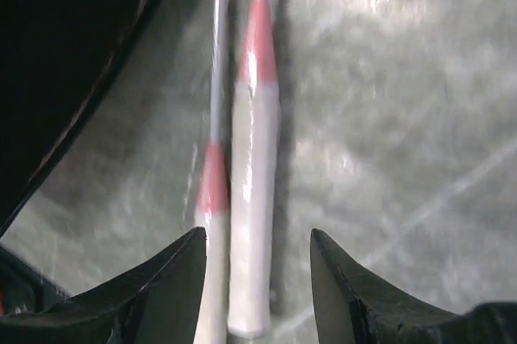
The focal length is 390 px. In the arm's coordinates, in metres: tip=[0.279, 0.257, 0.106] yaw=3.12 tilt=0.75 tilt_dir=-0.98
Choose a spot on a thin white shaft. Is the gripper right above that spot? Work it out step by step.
Thin white shaft: at (220, 12)
Spot straight below the gripper: (336, 184)
Error right in the picture ≈ -0.073 m
Error up in the picture ≈ 0.098 m
Picture right, in the arm's axes = (cos(yaw), sin(yaw)) = (cos(3.12), sin(3.12)) = (-1.000, 0.022)
Picture up, in the arm's axes = (-sin(yaw), cos(yaw)) = (-0.022, -1.000)
Move = error right × picture right + error up × picture up = -0.073 × (-1.000, 0.022) + 0.098 × (-0.022, -1.000) = (0.071, -0.100) m
Goal = tip + move = (0.279, 0.257) + (0.071, -0.100) = (0.350, 0.157) m
Distance to move = √(0.071² + (-0.100)²) = 0.123 m
Lined up (within 0.02 m)? 0.123 ≥ 0.02, so no
